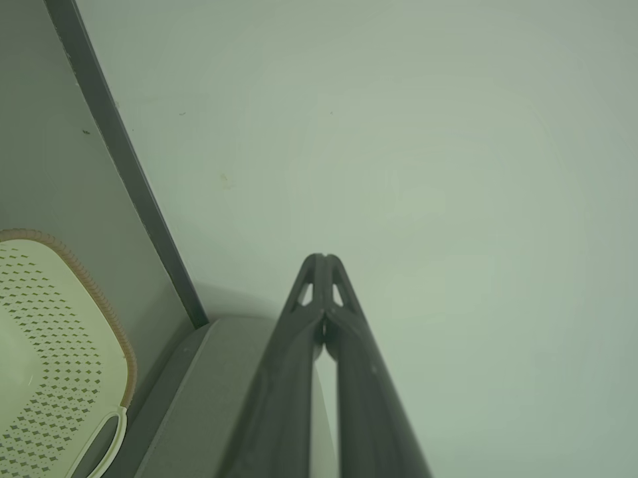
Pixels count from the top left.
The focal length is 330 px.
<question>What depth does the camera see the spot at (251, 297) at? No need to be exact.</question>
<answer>30 inches</answer>
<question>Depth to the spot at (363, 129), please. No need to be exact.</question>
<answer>22 inches</answer>
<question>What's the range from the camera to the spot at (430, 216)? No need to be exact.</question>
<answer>24 inches</answer>
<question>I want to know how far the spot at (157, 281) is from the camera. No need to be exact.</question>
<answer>29 inches</answer>
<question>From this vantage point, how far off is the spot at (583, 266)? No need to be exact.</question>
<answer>23 inches</answer>
